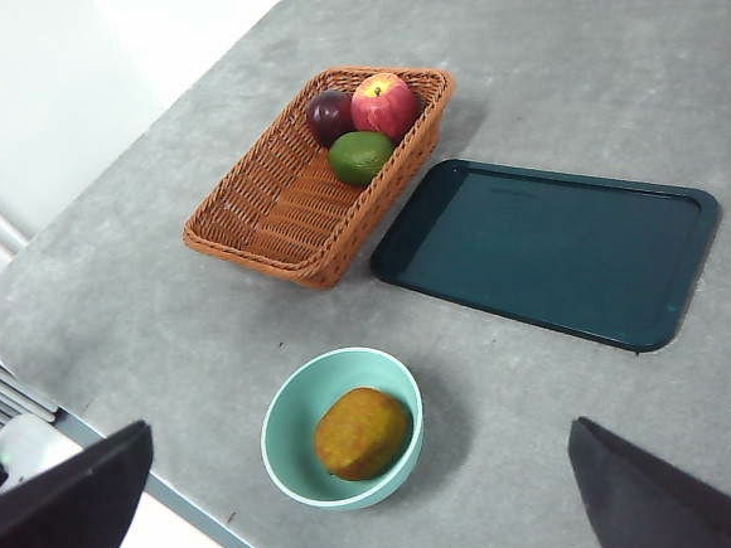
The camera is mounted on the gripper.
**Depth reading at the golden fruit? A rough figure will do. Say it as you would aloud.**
forty centimetres

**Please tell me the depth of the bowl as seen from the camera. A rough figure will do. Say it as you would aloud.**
forty-three centimetres

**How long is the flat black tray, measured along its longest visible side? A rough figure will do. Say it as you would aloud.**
twenty-seven centimetres

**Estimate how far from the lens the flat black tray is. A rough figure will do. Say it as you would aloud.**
forty-nine centimetres

